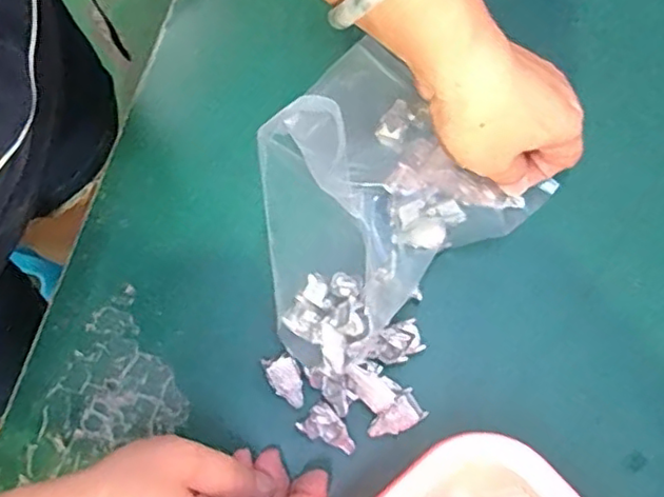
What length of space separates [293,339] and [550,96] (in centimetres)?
18.5

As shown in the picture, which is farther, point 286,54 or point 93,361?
point 286,54

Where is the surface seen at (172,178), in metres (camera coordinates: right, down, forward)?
(-0.097, -0.042, 0.395)

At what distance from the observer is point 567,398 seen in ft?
1.18

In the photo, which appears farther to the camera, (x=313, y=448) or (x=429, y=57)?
(x=313, y=448)

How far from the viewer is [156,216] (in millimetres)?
388

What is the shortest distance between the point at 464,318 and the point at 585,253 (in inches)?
3.20

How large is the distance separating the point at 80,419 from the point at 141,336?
0.179 ft

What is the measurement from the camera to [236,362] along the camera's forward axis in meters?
0.37

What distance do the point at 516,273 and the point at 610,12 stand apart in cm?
18.4

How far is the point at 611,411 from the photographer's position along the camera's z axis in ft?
1.17

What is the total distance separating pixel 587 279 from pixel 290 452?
0.20m

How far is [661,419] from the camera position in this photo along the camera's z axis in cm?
35.4

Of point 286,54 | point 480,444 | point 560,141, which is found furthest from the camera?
point 286,54

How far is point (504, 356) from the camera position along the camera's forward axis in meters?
0.37

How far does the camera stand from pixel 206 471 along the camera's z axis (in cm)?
29.5

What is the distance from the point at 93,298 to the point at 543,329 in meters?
0.26

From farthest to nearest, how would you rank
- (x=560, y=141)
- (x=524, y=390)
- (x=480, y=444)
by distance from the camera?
(x=524, y=390), (x=560, y=141), (x=480, y=444)

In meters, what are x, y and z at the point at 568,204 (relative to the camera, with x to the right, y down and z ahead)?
(0.139, -0.026, 0.384)

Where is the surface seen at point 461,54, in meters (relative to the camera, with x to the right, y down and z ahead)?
(0.057, -0.087, 0.290)

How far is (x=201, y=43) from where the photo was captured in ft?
1.38

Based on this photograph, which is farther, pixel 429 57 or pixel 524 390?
pixel 524 390

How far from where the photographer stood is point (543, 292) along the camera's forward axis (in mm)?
377
